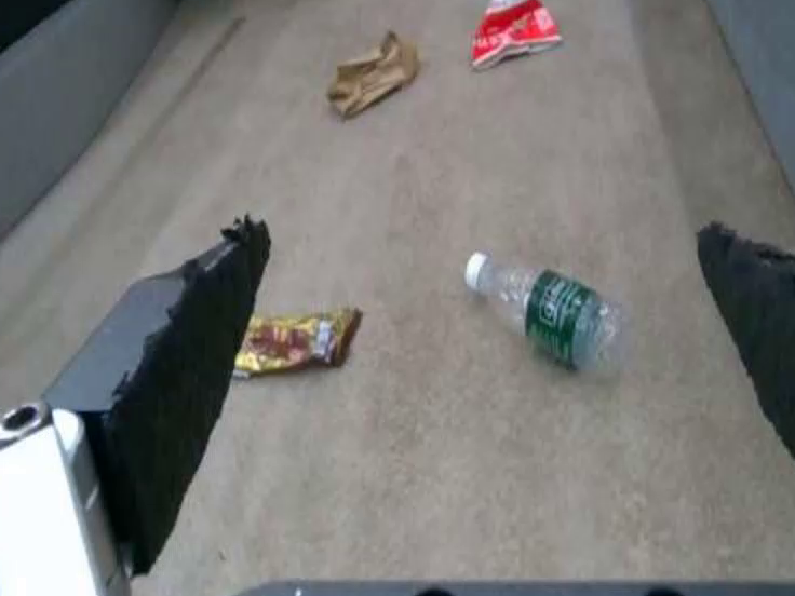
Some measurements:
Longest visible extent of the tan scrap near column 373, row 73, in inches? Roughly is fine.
7 in
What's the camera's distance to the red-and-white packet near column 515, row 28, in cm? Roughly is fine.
97 cm
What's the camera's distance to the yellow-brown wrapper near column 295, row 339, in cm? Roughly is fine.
62 cm
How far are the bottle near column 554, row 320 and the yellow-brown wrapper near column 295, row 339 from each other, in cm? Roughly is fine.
31 cm
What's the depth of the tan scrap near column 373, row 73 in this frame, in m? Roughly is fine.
0.96 m
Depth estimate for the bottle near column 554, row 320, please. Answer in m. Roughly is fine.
0.51 m
